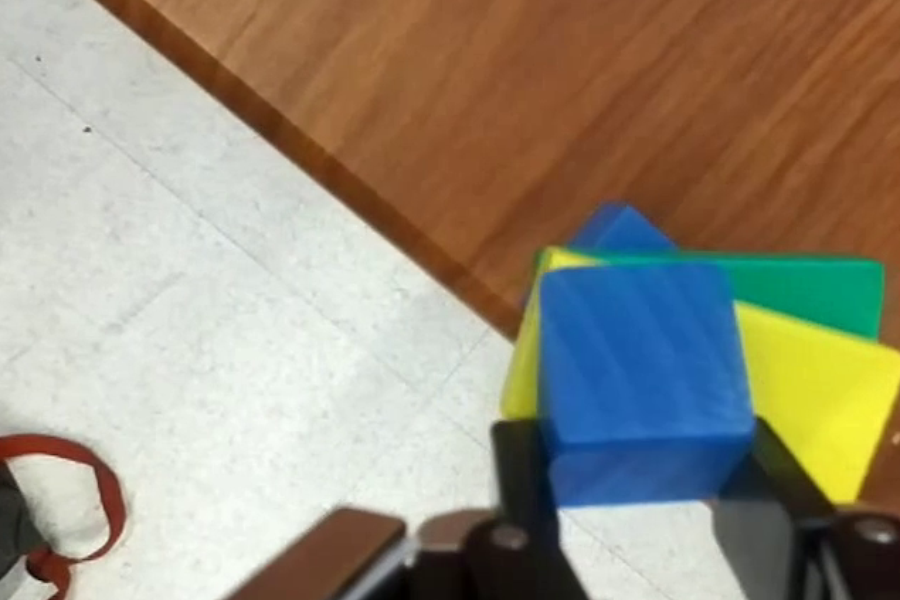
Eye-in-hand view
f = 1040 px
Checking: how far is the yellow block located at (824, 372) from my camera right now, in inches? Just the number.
6.6
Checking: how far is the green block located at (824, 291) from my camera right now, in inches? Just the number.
6.8
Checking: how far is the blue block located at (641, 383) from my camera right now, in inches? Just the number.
6.3
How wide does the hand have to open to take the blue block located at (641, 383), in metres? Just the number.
0.031
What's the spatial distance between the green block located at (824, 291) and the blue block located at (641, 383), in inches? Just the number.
1.5
